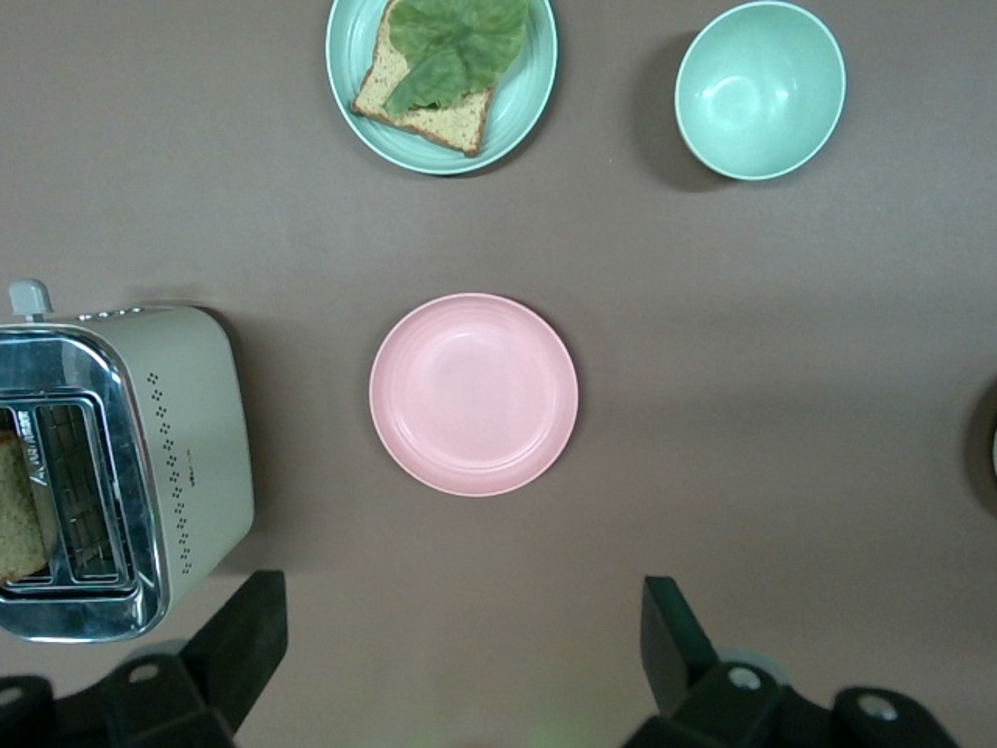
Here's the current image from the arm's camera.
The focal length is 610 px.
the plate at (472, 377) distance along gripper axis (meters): 0.430
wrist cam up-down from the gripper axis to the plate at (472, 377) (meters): up: 0.027
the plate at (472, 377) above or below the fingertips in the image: above
